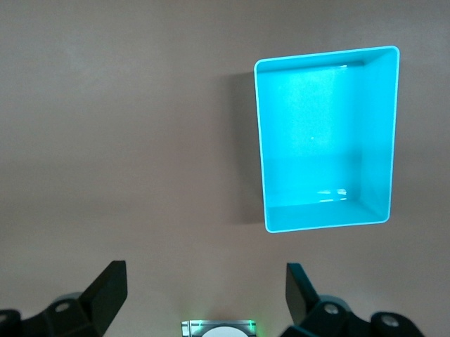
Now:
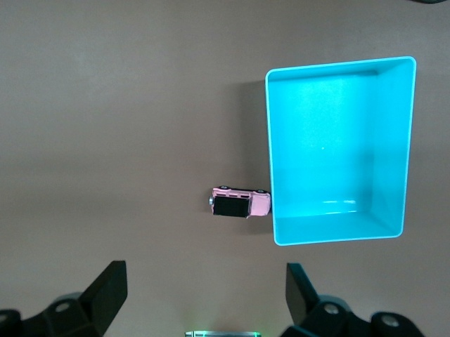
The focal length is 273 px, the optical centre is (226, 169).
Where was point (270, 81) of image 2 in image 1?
[259, 71]
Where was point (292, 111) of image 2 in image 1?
[282, 102]
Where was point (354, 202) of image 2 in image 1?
[344, 190]
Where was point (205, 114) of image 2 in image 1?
[196, 106]
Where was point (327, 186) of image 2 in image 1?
[317, 175]
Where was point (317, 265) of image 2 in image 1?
[309, 253]
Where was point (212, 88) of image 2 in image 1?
[203, 80]
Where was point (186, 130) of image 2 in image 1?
[178, 123]
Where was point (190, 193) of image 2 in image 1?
[183, 184]
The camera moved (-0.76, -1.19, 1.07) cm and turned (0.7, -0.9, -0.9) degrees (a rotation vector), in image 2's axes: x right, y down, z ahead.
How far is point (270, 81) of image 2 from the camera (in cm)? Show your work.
In image 1: (259, 71)
Lens distortion: small
Without the rotation = (259, 71) rotated by (-0.7, 0.9, 0.9) degrees = (265, 75)
Shift in y = 75 - 81 = -6 px, too small to triangulate
Depth ≈ 53.7 cm
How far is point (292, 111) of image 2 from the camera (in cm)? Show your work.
In image 1: (282, 102)
Lens distortion: small
Without the rotation = (282, 102) rotated by (-0.7, 0.9, 0.9) degrees = (287, 106)
Shift in x = 287 - 292 = -5 px, too small to triangulate
Depth ≈ 55.1 cm
